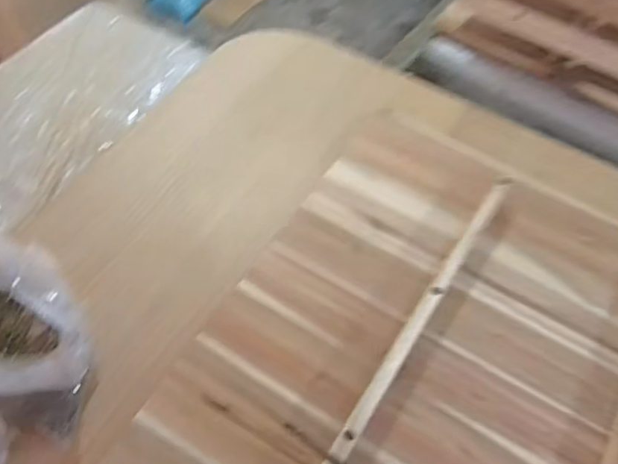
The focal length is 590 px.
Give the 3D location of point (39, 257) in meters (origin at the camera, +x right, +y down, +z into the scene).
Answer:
(-0.308, 0.029, 0.628)

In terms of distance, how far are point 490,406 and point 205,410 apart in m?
0.350

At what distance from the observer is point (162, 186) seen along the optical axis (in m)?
0.918

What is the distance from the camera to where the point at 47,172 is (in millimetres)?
918

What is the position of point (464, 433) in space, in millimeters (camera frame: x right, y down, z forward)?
(175, 239, 715)

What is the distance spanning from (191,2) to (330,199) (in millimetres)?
1870

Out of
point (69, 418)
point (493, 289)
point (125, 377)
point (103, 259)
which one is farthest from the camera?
point (493, 289)

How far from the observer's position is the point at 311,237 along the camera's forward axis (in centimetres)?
84.3

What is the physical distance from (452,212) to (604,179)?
13.21 inches

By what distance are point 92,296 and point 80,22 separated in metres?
0.755

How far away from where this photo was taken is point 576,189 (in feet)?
3.711

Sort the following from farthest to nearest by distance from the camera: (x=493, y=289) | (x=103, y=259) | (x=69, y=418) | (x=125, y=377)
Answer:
(x=493, y=289) → (x=103, y=259) → (x=125, y=377) → (x=69, y=418)

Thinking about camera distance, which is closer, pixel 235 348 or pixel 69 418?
pixel 69 418

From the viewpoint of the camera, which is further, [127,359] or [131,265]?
[131,265]

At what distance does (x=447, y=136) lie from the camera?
3.570 feet

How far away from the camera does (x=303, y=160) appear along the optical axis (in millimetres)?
990

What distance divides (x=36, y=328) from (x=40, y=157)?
36.6 cm

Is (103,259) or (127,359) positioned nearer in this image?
(127,359)

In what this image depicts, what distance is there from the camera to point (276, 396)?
690 mm

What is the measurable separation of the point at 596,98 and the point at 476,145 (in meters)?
0.320

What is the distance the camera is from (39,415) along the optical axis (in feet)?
1.994

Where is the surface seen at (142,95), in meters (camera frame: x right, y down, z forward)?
(-0.313, -0.249, 1.086)

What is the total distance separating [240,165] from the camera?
0.971m
